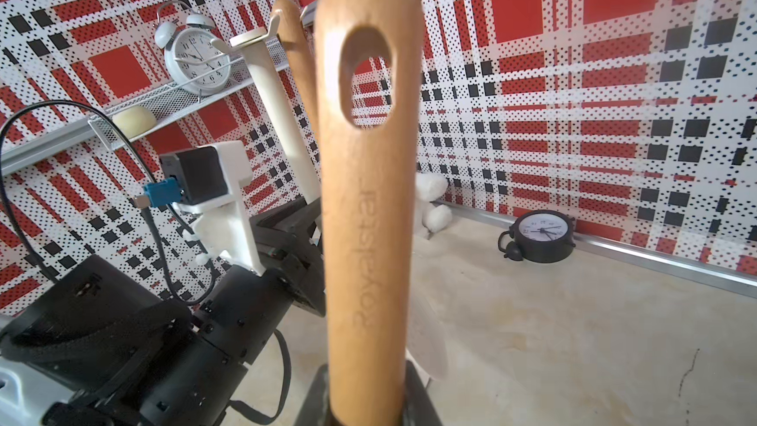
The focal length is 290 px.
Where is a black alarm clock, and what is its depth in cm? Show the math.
Position in the image: (540, 231)
Endpoints: (536, 210), (536, 262)
Apparent size = 262 - 210 = 52 px
Physical size ~ 9.0 cm
Depth = focal length * physical size / apparent size = 290 * 9.0 / 52 = 50.2 cm
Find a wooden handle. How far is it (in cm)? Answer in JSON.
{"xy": [370, 20], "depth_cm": 4.9}
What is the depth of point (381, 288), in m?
0.060
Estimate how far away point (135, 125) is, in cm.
52.3
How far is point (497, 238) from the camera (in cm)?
56.3
